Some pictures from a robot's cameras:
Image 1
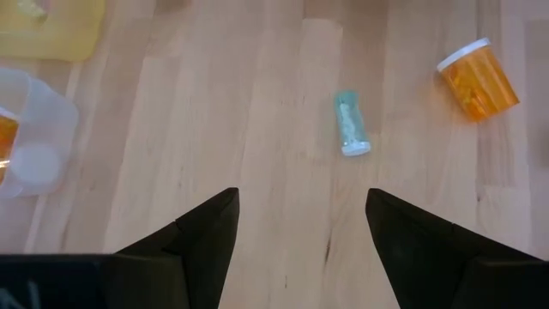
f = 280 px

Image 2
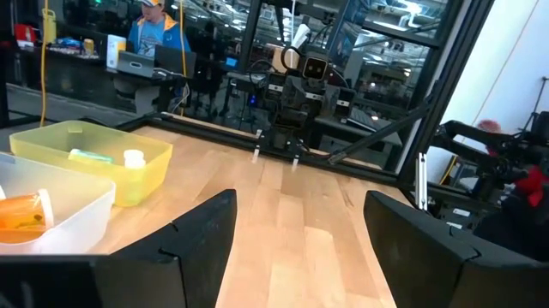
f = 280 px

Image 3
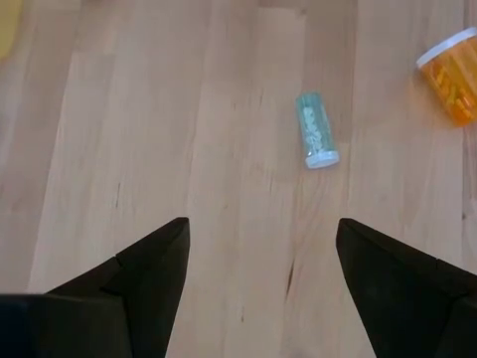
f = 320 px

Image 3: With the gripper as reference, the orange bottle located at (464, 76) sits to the right.
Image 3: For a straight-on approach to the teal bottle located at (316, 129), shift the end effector 6.0 cm to the right and 0.4 cm up.
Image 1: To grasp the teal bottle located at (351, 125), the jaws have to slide right.
